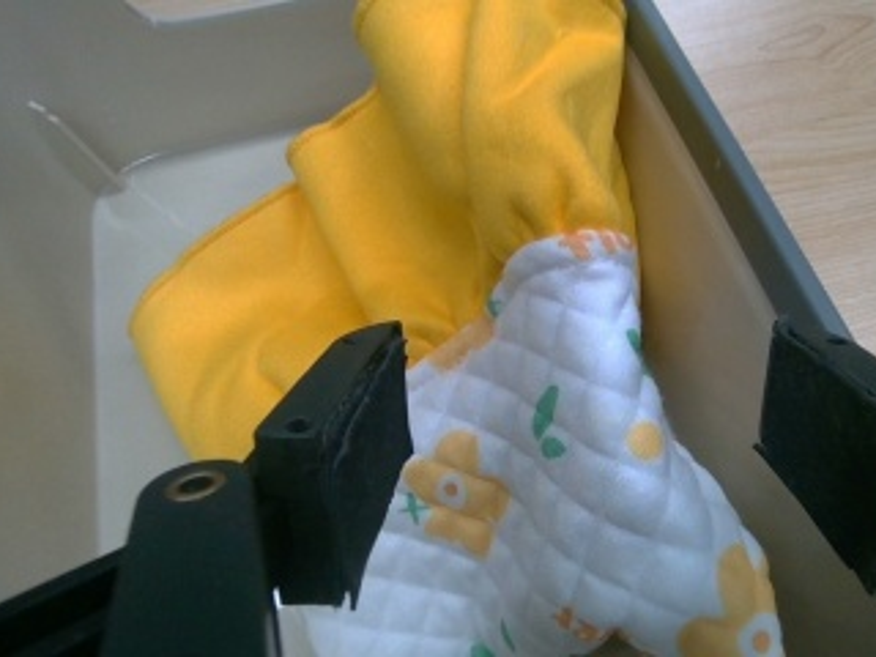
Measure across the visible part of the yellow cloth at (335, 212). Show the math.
True size ≈ 15.9 cm
Opposite edges: (131, 329), (621, 50)
Apparent size = √((621 - 131)² + (329 - 50)²) = 564 px
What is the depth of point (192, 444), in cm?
16.1
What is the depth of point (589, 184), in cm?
11.5
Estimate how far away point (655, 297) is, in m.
0.167
